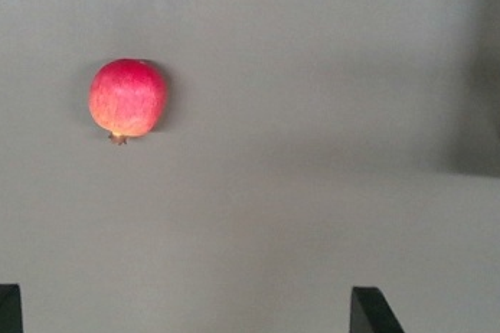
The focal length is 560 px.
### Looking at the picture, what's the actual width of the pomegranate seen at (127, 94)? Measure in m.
Approximately 0.078 m.

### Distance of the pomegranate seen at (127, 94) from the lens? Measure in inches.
It's about 21.3 in away.

